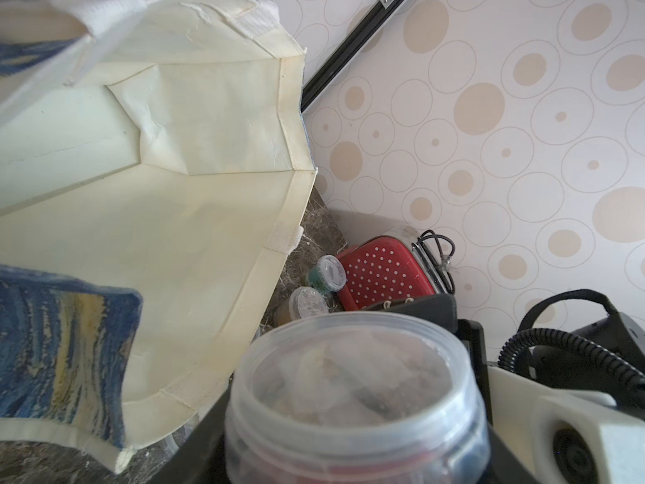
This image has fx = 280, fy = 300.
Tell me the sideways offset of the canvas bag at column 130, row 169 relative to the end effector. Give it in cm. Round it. 30 left
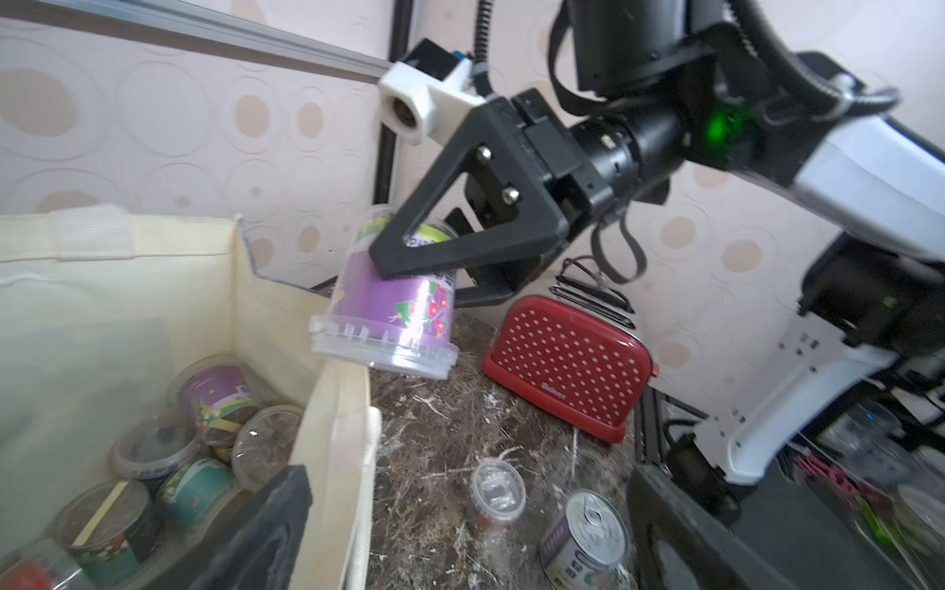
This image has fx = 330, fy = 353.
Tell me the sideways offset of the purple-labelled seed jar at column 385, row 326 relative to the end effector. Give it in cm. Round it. 3 left
